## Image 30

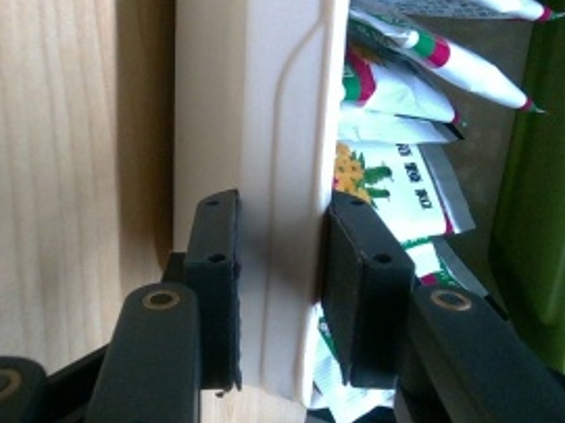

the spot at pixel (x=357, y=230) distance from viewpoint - 3.4 inches
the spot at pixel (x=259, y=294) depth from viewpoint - 3.9 inches
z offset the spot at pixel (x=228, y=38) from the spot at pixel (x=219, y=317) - 0.8 inches
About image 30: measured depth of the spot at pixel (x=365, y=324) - 3.0 inches
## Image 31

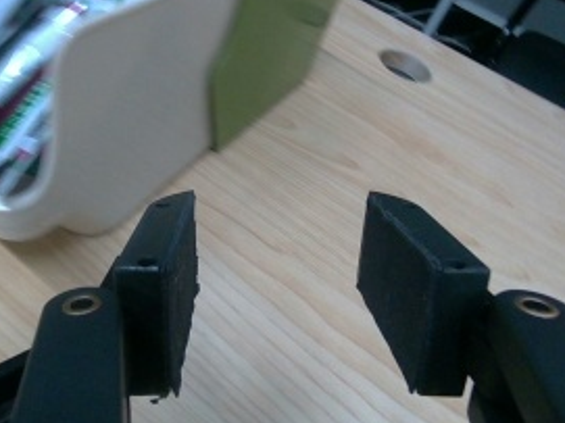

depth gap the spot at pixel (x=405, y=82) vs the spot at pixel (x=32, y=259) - 8.2 inches
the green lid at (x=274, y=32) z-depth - 9.0 inches
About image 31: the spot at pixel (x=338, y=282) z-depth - 9.0 inches
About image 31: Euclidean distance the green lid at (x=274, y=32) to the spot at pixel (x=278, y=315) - 5.5 inches
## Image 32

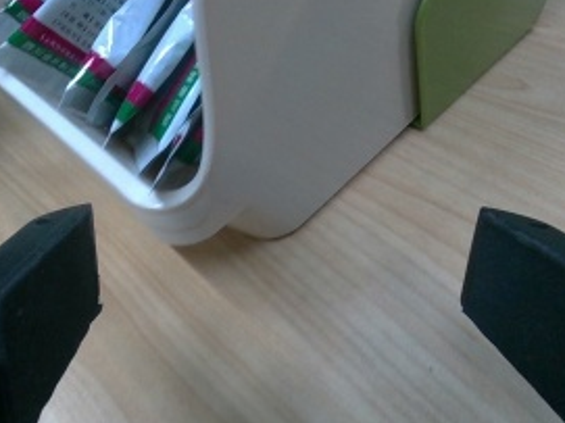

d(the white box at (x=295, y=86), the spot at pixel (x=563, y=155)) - 5.6 inches
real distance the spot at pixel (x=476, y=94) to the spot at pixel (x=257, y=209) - 5.8 inches
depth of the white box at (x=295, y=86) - 4.8 inches
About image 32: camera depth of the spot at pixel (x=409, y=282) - 6.4 inches
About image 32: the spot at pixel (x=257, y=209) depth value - 5.7 inches
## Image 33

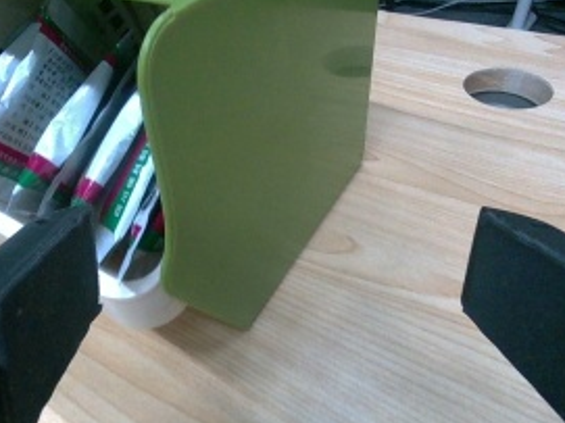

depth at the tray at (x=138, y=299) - 4.7 inches
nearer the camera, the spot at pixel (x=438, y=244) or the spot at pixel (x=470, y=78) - the spot at pixel (x=438, y=244)
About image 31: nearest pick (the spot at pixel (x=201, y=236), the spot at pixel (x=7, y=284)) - the spot at pixel (x=7, y=284)
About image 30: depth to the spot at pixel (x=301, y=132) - 3.6 inches
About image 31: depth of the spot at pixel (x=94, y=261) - 7.5 inches
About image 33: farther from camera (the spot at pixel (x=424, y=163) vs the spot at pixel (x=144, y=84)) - the spot at pixel (x=424, y=163)
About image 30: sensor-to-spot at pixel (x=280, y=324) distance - 3.8 inches
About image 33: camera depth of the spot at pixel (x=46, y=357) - 2.7 inches
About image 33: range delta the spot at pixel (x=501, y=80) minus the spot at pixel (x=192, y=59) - 8.6 inches
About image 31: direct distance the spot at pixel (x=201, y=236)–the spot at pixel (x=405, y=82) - 9.9 inches
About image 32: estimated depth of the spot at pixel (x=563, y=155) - 8.0 inches
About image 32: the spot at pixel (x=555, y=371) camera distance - 2.9 inches
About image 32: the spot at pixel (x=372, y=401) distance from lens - 5.4 inches
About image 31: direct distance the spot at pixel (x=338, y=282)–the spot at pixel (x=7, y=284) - 5.9 inches
